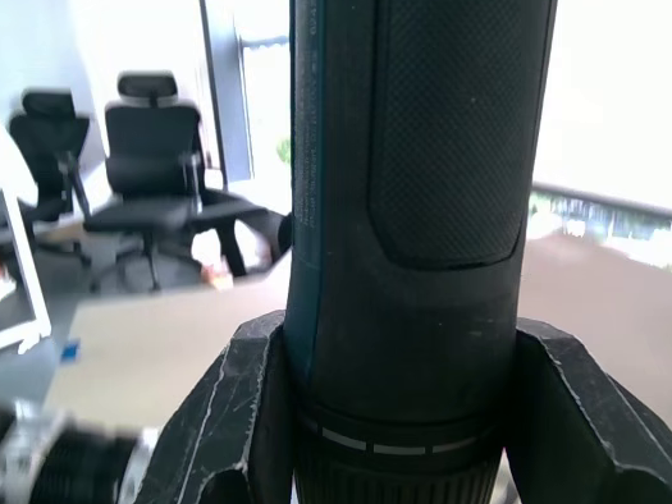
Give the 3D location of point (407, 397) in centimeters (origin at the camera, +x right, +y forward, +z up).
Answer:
(1.0, 7.1, -2.1)

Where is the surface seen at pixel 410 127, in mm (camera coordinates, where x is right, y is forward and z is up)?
(9, 61, 15)

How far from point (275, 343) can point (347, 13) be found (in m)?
0.047

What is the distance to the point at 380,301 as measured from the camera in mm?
68

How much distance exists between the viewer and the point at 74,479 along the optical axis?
0.836ft

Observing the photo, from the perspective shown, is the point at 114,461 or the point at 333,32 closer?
the point at 333,32

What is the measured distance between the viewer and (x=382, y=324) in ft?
0.225

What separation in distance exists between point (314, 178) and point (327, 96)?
0.035 feet

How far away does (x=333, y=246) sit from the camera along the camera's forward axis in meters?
0.068

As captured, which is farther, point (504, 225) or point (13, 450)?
point (13, 450)

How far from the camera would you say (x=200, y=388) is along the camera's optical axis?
67 millimetres

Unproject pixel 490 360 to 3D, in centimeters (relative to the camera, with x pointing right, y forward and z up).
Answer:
(2.3, 7.3, -1.6)

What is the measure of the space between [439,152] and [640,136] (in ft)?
3.036

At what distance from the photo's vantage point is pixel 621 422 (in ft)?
0.193

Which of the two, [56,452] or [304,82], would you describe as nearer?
[304,82]

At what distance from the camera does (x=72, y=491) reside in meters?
0.252

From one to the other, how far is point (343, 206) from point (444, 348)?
0.024m

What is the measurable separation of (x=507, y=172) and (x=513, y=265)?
0.014 metres

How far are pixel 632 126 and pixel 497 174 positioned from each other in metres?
0.925

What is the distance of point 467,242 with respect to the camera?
66mm

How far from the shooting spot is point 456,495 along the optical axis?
0.258 feet
